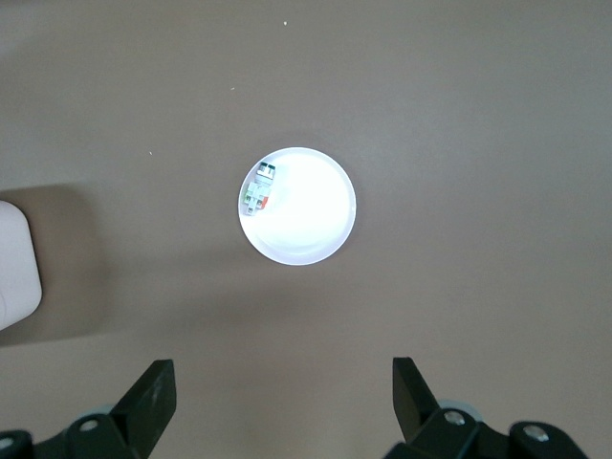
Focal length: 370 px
Depth to pixel (163, 319), please.
=> 61.8 centimetres.
How far away does pixel (362, 277) sit from the point where this was shot?
=> 60.5 centimetres.
What's the camera depth reading for pixel (32, 44)?
=> 57.7 centimetres.
What depth does the camera see pixel (468, 339) at?
=> 61.3 centimetres.
Please report the distance between the lens and pixel (445, 111).
=> 57.7 centimetres.
how far away is pixel (445, 111) from pixel (362, 277)
=> 29.3 centimetres.
